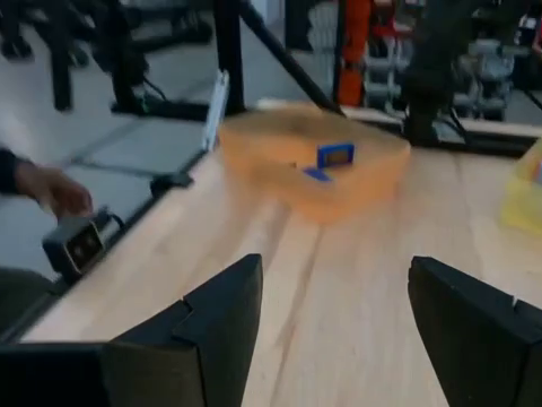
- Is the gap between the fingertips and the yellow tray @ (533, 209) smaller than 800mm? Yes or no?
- yes
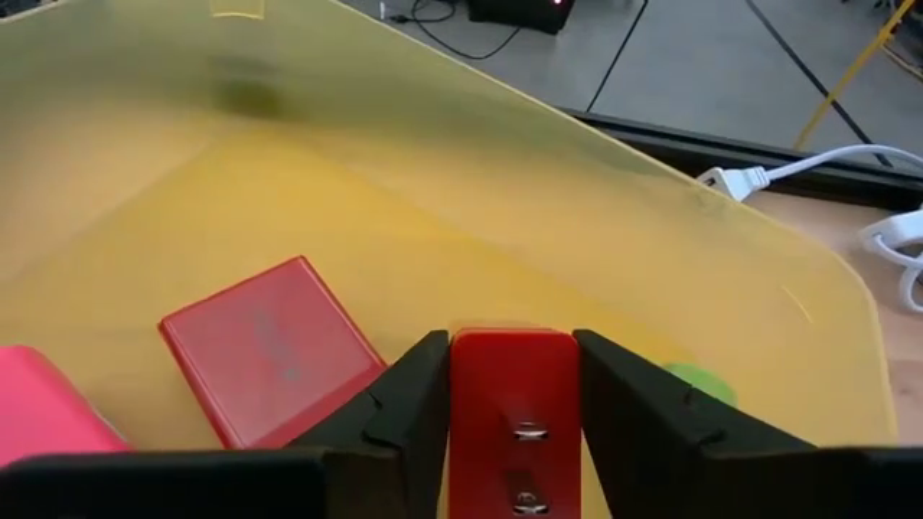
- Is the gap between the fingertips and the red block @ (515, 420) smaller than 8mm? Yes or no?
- no
